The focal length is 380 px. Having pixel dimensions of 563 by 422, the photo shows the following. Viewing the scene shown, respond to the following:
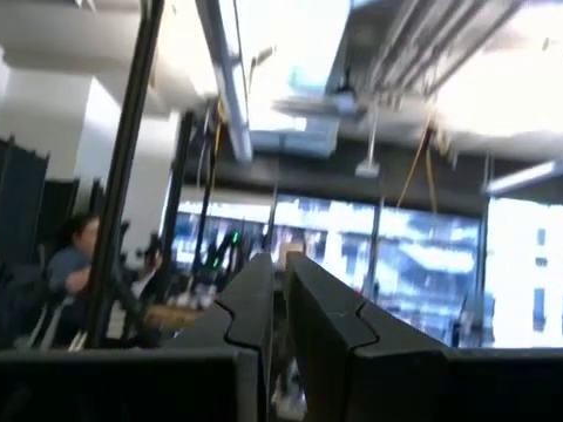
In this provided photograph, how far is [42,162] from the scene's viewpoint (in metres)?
3.343

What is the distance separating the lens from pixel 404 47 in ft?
10.547

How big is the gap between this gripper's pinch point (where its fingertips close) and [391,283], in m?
4.684

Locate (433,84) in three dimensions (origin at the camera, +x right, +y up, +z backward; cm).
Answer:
(139.0, 116.4, -363.2)

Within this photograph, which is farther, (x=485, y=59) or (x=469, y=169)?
(x=469, y=169)

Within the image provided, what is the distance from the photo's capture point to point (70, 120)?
3440 millimetres

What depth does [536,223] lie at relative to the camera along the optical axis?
4.703 meters

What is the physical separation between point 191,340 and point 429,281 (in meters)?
4.898

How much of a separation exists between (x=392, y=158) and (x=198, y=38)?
267.1 cm

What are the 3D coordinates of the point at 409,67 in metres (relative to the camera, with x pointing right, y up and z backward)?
(1.116, 1.260, -3.434)

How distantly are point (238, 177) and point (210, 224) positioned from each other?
678 mm

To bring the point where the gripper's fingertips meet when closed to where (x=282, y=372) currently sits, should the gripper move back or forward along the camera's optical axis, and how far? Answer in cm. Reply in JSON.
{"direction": "forward", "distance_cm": 64.8}

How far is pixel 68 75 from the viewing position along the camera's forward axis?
347.9 centimetres

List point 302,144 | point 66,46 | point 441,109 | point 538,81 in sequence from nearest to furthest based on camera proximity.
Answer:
point 66,46 < point 538,81 < point 441,109 < point 302,144

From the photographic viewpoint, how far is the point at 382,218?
460.9cm

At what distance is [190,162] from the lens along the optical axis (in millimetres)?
4367

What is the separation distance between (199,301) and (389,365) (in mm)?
2097

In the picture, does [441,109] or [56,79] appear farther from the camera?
[441,109]

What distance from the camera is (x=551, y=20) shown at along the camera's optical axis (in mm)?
2871

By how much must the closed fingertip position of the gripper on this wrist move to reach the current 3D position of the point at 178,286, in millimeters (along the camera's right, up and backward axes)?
(-636, -447, -2203)

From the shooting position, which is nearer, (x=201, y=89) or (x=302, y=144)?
(x=201, y=89)

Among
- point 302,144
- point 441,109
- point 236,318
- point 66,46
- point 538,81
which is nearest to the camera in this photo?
point 236,318

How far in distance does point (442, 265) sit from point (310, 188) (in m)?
1.777

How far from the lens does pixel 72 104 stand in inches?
136.05

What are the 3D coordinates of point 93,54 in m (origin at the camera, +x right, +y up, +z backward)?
(-1.753, 1.459, -3.389)

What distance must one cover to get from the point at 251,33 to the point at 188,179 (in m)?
1.842

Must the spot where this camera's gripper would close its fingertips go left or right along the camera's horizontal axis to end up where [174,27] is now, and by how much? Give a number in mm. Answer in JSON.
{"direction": "left", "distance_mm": 879}
